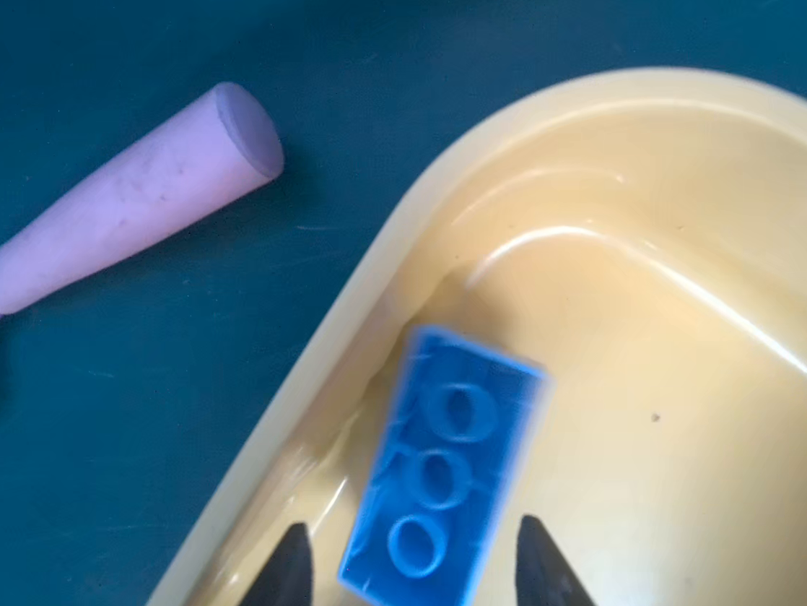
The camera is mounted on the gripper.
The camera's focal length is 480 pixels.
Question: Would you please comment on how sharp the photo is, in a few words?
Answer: Somewhat soft, with some blur

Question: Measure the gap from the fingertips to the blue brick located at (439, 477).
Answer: 2.0 centimetres

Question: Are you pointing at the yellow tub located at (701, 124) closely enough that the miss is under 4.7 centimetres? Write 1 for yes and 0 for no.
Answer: 0

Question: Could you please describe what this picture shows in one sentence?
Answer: A blue toy brick lies with its hollow underside showing in a pale yellow tub on a dark blue surface, with a pink tapered object beside the tub and two dark gripper tips at the bottom edge.

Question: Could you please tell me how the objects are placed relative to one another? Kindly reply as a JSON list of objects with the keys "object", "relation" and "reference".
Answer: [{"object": "blue toy brick", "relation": "in", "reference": "pale yellow tub"}, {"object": "pale yellow tub", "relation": "on", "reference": "dark blue surface"}, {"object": "pink tapered object", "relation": "next to", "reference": "pale yellow tub"}]

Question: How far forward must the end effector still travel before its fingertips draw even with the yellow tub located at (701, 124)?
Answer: 2.4 centimetres

